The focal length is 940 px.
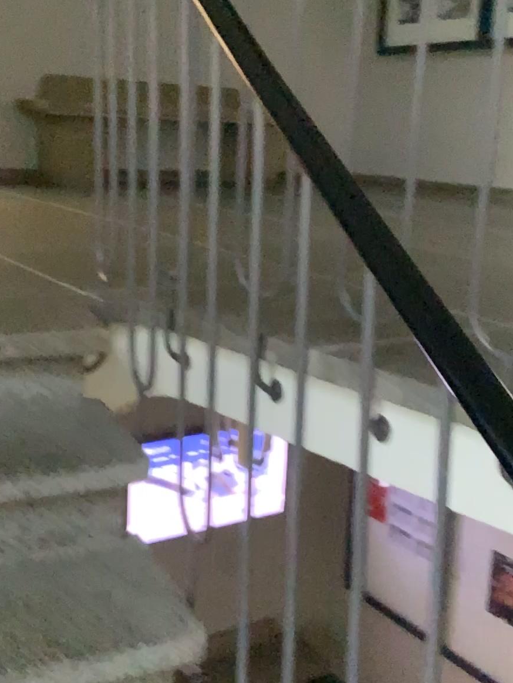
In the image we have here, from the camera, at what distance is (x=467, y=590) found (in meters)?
0.87

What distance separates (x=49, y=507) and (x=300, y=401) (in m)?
0.58

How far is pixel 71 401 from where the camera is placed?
1837 mm

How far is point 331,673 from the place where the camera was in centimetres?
120

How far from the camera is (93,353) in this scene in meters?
1.89

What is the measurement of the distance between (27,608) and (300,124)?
864 mm

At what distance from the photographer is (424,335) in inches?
33.4

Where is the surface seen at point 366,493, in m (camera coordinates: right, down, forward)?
(0.12, 0.16, 1.01)

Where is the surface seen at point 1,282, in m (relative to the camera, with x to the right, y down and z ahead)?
(-0.61, -0.14, 2.27)

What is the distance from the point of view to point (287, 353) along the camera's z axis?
6.35 feet

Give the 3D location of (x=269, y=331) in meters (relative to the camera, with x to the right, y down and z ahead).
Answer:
(0.03, -0.02, 2.08)

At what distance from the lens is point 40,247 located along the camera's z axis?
2896 millimetres

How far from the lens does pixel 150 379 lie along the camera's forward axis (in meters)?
2.01

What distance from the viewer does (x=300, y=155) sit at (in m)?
1.06

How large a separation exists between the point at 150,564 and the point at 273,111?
2.80 feet

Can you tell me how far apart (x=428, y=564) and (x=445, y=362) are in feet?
0.71
